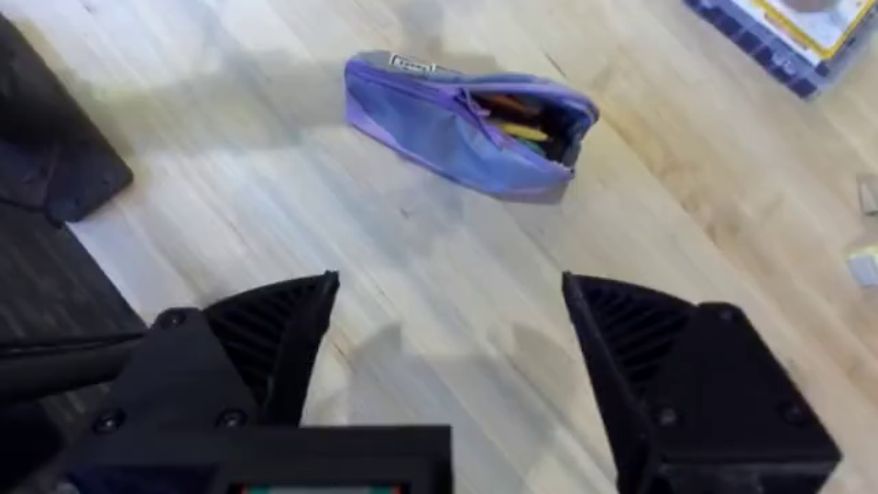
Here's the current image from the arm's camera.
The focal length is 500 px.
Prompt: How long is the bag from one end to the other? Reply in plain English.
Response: Along its longest axis, the bag measures 21.1 centimetres.

